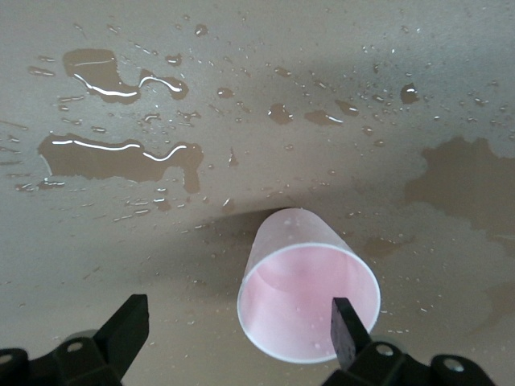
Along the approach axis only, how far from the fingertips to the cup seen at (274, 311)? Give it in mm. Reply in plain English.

In the pointing direction, the distance still to close between the jaws and the cup seen at (274, 311) is 42 millimetres.

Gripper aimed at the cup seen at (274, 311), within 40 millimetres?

yes

